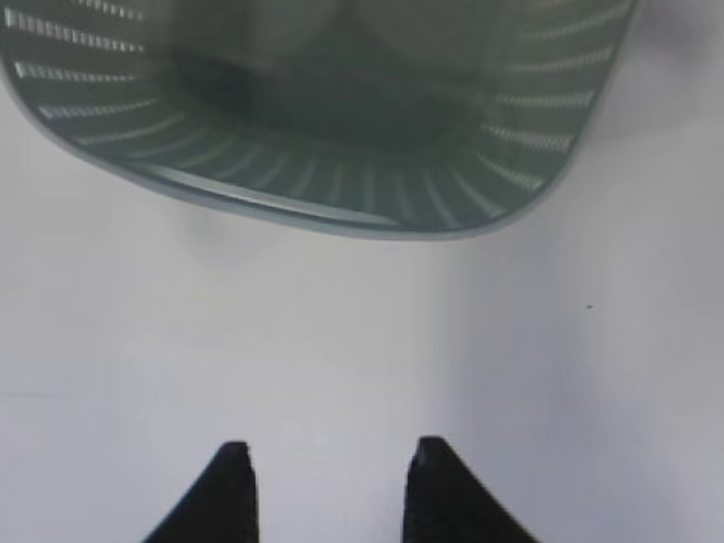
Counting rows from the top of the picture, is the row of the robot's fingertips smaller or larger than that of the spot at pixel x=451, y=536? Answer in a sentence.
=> The row number is smaller for the robot's fingertips.
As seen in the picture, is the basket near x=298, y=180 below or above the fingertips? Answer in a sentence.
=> The basket near x=298, y=180 appears above the fingertips in the picture.
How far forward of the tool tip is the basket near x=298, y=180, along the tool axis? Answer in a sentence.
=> The approach depth from the fingertips to the basket near x=298, y=180 is about 4.9 in.
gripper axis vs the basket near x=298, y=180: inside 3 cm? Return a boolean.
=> true
